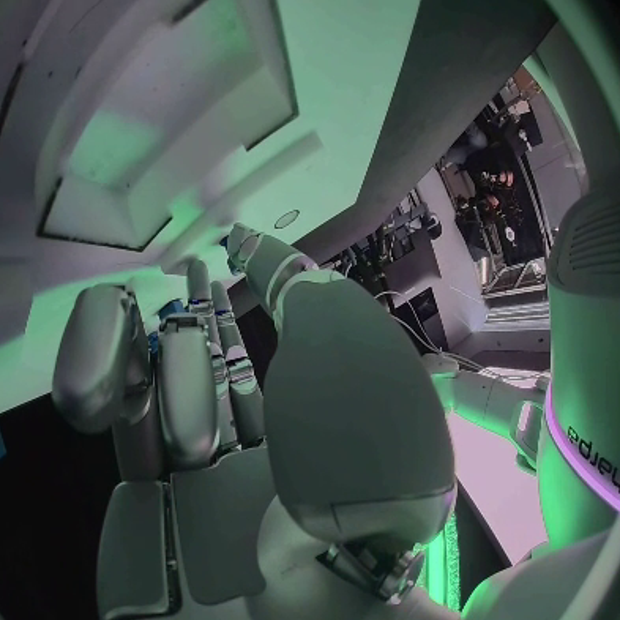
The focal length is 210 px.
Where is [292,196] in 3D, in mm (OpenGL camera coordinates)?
(-10, 61, -135)

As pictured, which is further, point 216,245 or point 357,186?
point 357,186

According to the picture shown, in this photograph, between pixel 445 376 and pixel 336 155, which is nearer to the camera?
pixel 336 155

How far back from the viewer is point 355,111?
3.67 inches

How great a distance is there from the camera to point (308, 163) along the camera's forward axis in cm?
10.4

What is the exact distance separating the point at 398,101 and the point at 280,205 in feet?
0.311

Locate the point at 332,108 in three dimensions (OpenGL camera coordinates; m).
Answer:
(0.013, 0.075, -0.083)

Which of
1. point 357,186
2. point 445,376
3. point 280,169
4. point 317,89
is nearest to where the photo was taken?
point 317,89

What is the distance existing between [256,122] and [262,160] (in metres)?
0.046

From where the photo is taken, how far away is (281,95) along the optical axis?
0.140 ft

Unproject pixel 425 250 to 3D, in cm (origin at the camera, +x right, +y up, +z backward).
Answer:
(84.1, 34.7, -142.0)

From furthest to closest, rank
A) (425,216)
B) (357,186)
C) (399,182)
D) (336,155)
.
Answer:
(425,216)
(399,182)
(357,186)
(336,155)

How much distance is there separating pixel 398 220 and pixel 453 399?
1.170 metres

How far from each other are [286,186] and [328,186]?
5.9 cm

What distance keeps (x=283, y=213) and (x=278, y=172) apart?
0.049m

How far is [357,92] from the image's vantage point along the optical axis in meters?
0.080

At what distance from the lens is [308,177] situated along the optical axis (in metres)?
0.127

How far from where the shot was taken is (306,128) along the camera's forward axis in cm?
8.7

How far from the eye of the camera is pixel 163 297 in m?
0.142

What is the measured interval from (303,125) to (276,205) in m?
0.052

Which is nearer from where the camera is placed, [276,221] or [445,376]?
[276,221]

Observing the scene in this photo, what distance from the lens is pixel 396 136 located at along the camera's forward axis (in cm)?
14.8

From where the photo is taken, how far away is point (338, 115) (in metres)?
0.090
